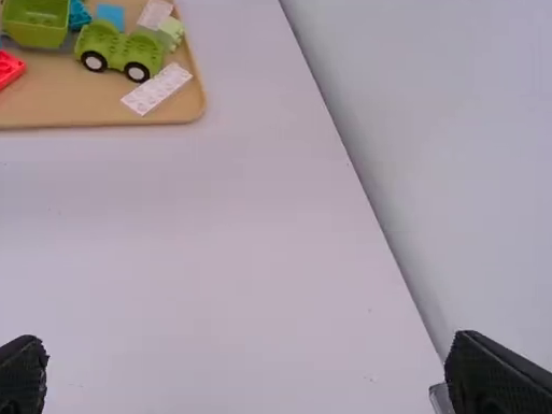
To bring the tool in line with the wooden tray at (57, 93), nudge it left.
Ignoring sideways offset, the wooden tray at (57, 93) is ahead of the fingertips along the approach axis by 39.1 cm.
